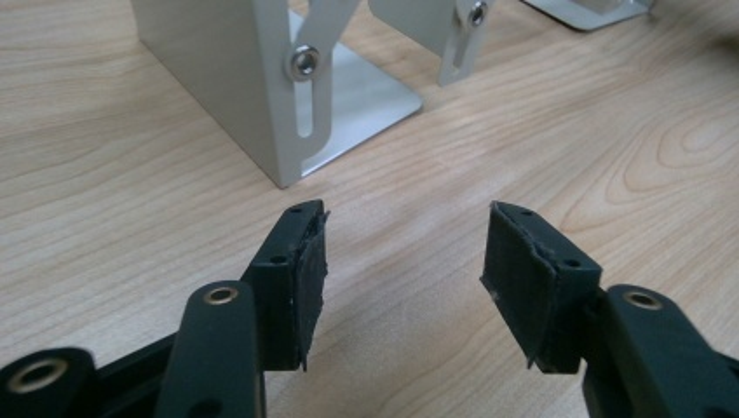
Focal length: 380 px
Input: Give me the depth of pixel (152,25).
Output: Roughly 0.175 metres.
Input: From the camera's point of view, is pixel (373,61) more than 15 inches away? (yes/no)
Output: No.
